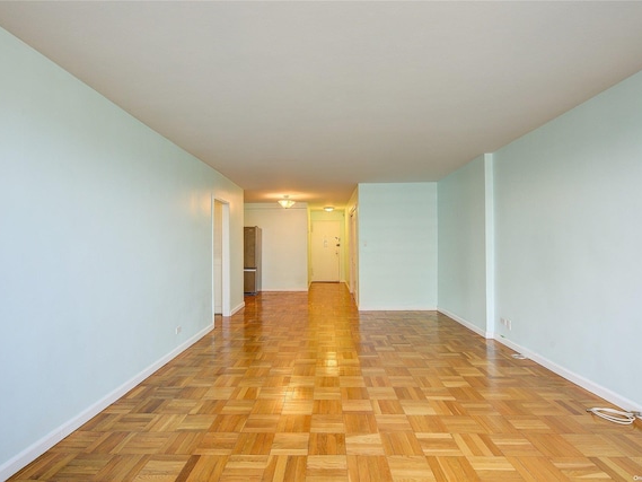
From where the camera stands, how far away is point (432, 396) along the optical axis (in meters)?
2.91

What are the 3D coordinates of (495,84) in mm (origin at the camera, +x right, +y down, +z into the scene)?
(1241, -1115, 2599)

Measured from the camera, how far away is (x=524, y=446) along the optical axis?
2.20 metres

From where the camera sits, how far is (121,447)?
7.10 feet

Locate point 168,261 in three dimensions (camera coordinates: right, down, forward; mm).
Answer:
(-1629, 217, 3819)

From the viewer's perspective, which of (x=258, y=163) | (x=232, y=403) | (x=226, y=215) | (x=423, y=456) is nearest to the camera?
(x=423, y=456)

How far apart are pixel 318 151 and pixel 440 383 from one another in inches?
110

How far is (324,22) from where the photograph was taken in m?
1.82

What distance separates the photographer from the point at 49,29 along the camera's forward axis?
185cm

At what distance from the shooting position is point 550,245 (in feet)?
11.6

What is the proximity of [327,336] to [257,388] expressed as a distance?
1867mm

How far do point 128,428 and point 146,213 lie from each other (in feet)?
5.93

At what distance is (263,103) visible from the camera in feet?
9.30

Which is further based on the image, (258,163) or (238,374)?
(258,163)

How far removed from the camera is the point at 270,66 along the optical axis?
2257mm

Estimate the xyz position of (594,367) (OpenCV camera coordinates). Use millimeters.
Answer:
(2197, 1018, 2966)

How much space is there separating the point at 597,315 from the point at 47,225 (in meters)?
3.97

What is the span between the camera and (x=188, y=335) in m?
4.35

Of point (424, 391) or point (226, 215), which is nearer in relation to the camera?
point (424, 391)

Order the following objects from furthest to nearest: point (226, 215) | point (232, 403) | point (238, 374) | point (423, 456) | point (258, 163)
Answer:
point (226, 215) → point (258, 163) → point (238, 374) → point (232, 403) → point (423, 456)

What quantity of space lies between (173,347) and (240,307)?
309 centimetres

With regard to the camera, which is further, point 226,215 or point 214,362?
point 226,215

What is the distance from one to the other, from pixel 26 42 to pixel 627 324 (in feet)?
13.9
